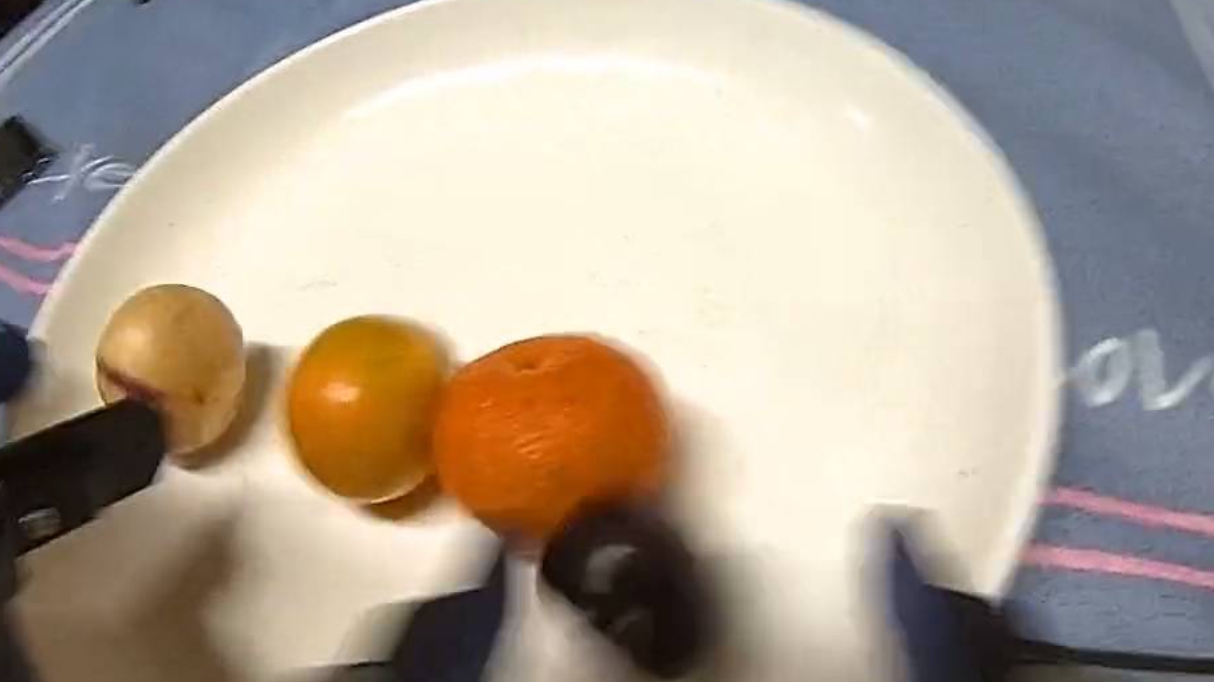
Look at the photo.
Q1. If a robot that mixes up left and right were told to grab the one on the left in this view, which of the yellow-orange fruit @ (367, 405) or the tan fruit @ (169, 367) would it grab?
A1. The yellow-orange fruit.

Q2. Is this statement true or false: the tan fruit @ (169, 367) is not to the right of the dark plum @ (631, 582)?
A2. True.

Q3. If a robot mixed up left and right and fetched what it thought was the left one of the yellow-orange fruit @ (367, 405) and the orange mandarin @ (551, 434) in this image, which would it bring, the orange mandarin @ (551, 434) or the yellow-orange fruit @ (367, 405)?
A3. The orange mandarin.

